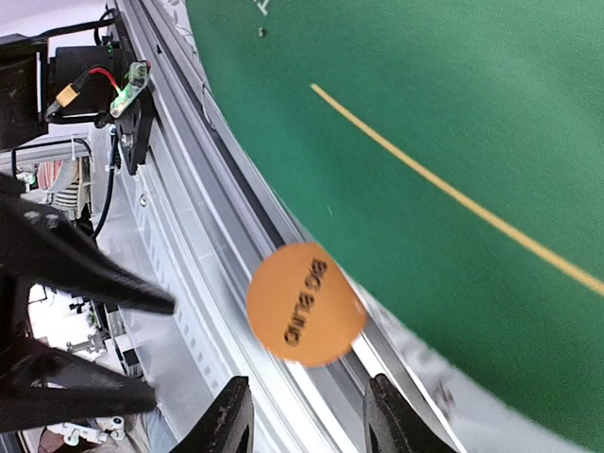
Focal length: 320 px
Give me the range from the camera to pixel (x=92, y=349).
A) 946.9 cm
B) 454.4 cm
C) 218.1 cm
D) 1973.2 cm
C
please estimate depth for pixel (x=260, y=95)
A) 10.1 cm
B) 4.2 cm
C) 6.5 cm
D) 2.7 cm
A
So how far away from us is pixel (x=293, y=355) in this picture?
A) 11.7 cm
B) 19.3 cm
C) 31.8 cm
A
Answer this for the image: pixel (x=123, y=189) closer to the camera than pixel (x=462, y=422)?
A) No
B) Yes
A
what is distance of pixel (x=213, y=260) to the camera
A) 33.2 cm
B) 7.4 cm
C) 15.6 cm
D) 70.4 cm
C
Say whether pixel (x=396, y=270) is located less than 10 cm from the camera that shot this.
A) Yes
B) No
A
